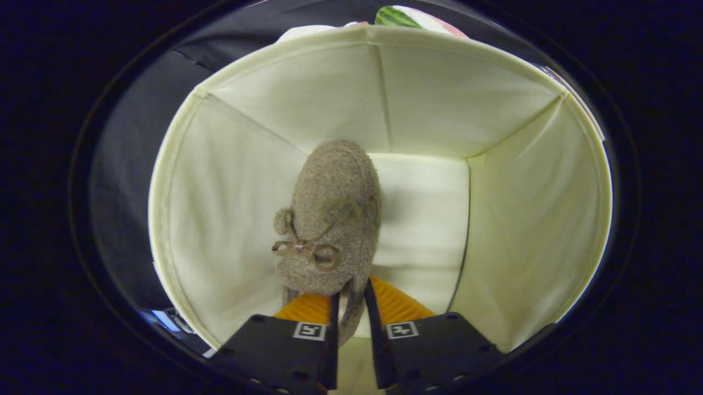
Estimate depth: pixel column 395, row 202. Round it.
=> 18 cm
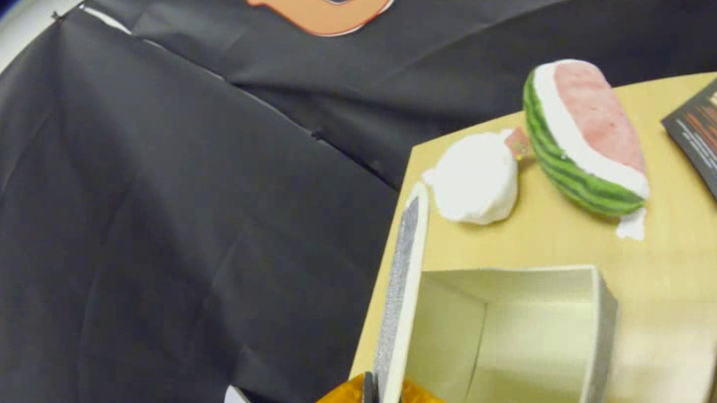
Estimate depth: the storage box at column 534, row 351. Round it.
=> 31 cm
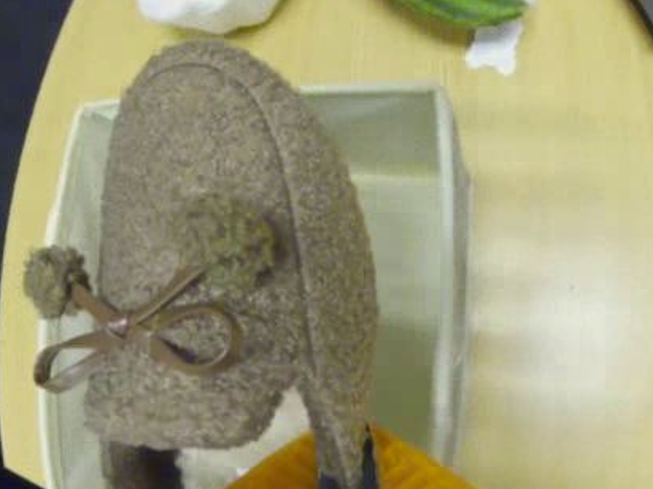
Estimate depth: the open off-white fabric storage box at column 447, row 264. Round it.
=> 18 cm
